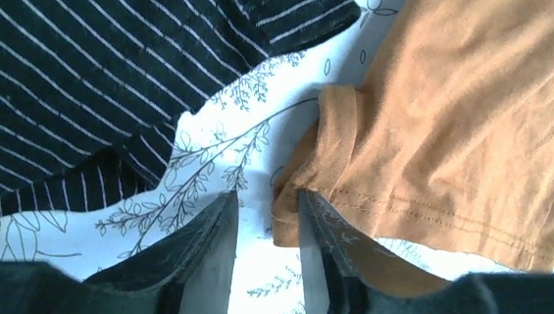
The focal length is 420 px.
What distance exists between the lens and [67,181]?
115mm

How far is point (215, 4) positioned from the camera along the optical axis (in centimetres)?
10.5

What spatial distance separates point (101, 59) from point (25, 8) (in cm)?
1.8

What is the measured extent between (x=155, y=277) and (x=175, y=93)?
4.9 cm

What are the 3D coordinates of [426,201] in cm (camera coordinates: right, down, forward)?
(6.4, 1.9, 18.1)

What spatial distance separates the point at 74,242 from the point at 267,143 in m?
0.07

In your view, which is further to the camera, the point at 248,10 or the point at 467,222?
the point at 467,222

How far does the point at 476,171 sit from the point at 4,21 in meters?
0.18

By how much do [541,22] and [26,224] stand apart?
20.0cm

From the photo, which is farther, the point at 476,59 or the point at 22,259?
the point at 476,59

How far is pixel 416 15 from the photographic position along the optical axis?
5.88 inches

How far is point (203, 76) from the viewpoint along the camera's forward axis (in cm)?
10.7

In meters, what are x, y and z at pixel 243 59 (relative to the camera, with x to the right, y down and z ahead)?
(-0.009, -0.026, 0.110)

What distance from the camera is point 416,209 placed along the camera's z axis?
0.18 metres

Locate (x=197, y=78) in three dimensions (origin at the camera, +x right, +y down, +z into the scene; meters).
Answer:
(-0.020, -0.020, 0.106)

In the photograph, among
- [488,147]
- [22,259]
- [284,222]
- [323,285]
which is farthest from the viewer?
[488,147]

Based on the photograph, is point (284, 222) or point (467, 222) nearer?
point (284, 222)

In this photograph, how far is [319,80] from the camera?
0.15 meters

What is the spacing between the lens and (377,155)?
0.527 ft

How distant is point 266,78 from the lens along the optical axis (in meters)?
0.14

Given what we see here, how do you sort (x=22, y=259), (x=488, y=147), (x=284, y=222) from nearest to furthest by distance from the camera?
(x=22, y=259) < (x=284, y=222) < (x=488, y=147)

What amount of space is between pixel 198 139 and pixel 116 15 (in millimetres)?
52

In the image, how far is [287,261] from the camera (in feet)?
0.57
